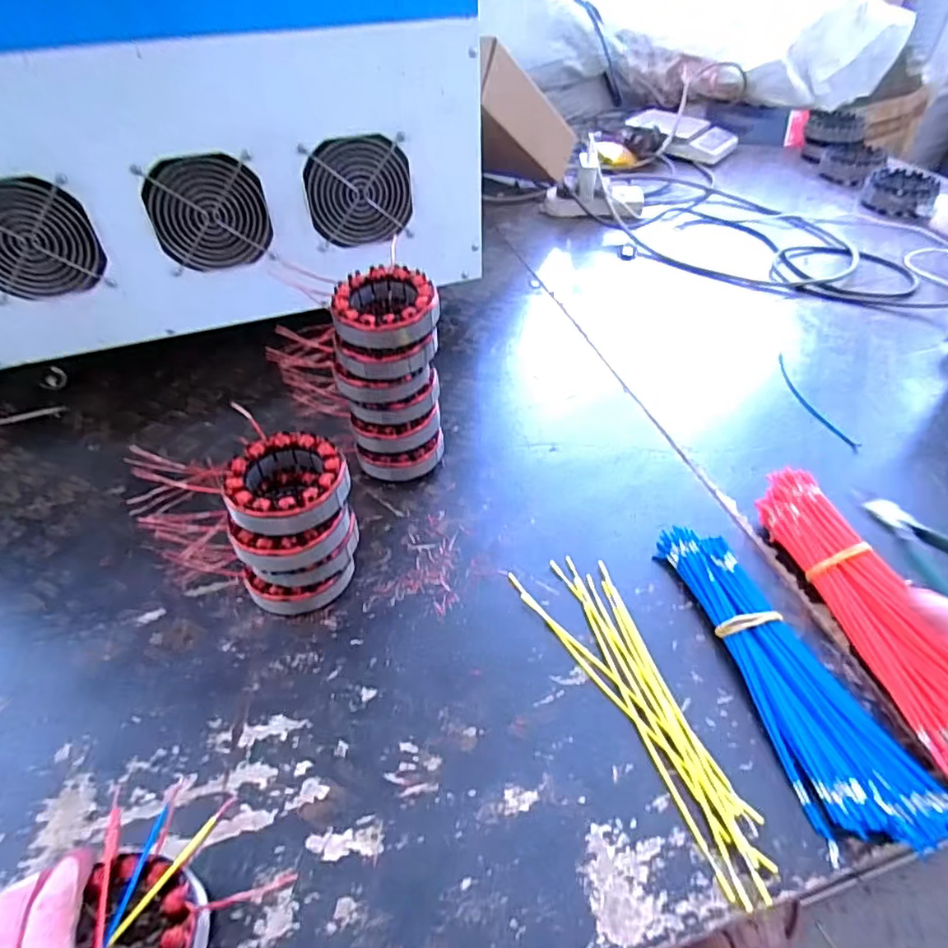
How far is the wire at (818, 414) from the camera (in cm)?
68.0
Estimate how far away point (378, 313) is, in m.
0.483
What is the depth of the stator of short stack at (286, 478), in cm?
44.3
